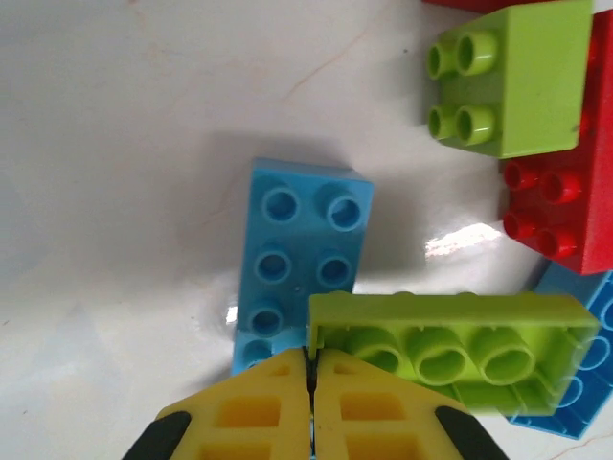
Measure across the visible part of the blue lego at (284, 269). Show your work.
Physical span ≈ 3.0 cm
Edges: (242, 265), (354, 278)
Span in pixels = √((354 - 242)² + (278 - 265)²) = 113 px
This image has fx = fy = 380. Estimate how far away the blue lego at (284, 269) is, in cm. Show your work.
Depth = focal length · physical span / span in pixels = 380 · 3.0 / 113 = 10.1 cm
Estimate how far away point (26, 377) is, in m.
0.120
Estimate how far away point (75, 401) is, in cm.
12.6
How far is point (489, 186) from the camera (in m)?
0.121
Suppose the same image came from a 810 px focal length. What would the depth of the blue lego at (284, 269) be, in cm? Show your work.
Depth = focal length · physical span / span in pixels = 810 · 3.0 / 113 = 21.5 cm
